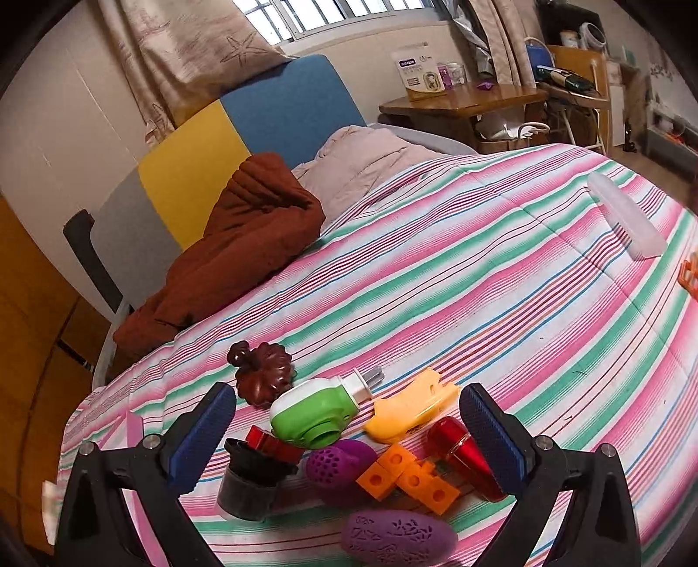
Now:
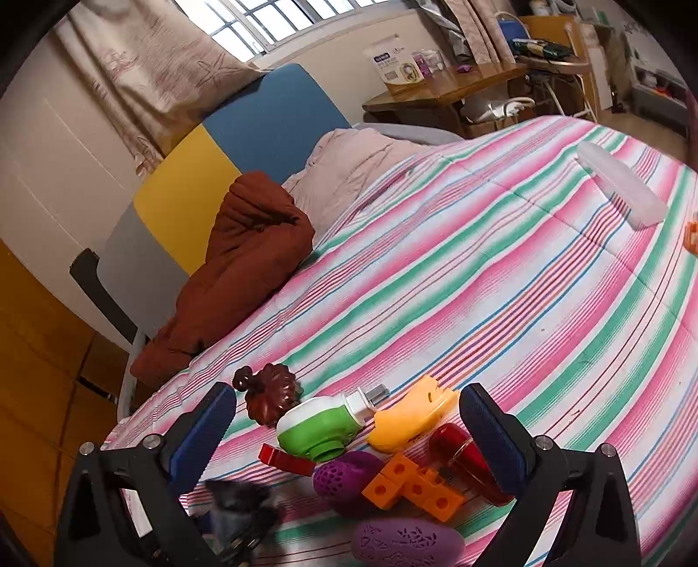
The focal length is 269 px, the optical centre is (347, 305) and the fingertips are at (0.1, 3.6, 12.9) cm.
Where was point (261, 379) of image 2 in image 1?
[257, 357]
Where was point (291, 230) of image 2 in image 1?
[300, 214]
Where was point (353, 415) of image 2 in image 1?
[352, 396]
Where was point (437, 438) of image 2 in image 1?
[436, 431]
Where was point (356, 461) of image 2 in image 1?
[351, 450]
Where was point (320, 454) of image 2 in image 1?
[316, 438]
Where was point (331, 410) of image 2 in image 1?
[330, 391]
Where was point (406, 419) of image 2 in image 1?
[406, 409]
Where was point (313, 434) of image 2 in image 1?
[310, 415]
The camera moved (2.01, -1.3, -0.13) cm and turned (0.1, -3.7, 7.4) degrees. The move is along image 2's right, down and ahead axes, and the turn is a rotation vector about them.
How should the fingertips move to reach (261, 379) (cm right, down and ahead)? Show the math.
Same point in image 1: (257, 357)
Lens distortion: small
Without the rotation = (257, 357) rotated by (-0.1, 3.7, -7.4) degrees = (283, 366)
Shift in x = 283 - 261 = 22 px
Pixels from centre = 283 - 347 = -64 px
Depth = (focal length * move right - pixels from centre * move ahead) / shift = (269 * 2.01 - (-64) * (-0.13)) / 22 = (540.69 - 8.32) / 22 = 532.37 / 22 = 24.2 cm
Right of the camera ≈ -8.2 cm
Down from the camera ≈ 7.1 cm
From the fingertips = (right, down, depth) - fingertips = (-8.2, 7.1, 24.2) - (0.1, 3.6, 12.9) = (-8.3, 3.5, 11.3) cm
Between the fingers? no
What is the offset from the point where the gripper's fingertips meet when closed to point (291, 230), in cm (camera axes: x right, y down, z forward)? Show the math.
Same point in image 1: (300, 214)
Lens distortion: small
Without the rotation = (300, 214) rotated by (-0.1, 3.7, -7.4) degrees = (307, 221)
Shift in x = 307 - 291 = 16 px
Pixels from centre = 307 - 347 = -40 px
Depth = (focal length * move right - pixels from centre * move ahead) / shift = (269 * 2.01 - (-40) * (-0.13)) / 16 = (540.69 - 5.2) / 16 = 535.49 / 16 = 33.5 cm
Right of the camera ≈ -7.3 cm
Down from the camera ≈ -9.7 cm
From the fingertips = (right, down, depth) - fingertips = (-7.3, -9.7, 33.5) - (0.1, 3.6, 12.9) = (-7.4, -13.3, 20.6) cm
Between the fingers? no
